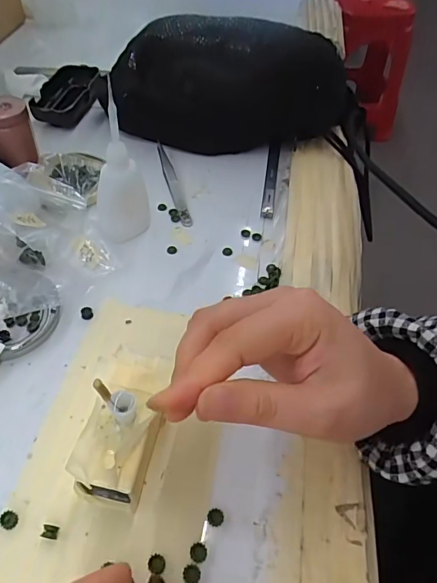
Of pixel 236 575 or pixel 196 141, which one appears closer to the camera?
pixel 236 575

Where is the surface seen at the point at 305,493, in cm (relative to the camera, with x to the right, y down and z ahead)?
(4.9, 11.4, 24.8)

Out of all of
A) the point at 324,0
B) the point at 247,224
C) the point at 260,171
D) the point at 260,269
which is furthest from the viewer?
the point at 324,0

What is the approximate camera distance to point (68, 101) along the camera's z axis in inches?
22.47

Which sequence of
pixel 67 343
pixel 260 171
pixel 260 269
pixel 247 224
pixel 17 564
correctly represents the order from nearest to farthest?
pixel 17 564, pixel 67 343, pixel 260 269, pixel 247 224, pixel 260 171

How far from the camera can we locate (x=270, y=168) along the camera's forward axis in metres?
0.438

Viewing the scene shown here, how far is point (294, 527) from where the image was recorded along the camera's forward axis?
0.238m

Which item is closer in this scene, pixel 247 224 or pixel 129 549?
pixel 129 549

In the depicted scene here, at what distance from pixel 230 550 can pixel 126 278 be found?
201 millimetres

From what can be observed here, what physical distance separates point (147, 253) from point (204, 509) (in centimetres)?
20.6

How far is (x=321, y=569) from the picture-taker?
8.86 inches

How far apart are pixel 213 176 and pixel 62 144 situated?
0.183m

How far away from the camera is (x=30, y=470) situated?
244mm

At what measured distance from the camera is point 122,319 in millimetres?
320

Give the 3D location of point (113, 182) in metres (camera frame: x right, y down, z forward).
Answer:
(-0.081, -0.084, 0.336)

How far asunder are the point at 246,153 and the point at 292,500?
34.9 cm

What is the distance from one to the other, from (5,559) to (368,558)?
188 mm

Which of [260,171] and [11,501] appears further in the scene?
[260,171]

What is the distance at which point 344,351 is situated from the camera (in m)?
0.203

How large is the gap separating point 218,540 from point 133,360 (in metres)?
0.109

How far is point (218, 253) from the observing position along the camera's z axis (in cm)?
37.6

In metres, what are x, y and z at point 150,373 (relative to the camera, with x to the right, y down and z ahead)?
(-0.040, 0.048, 0.254)

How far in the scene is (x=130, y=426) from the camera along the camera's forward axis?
0.766ft
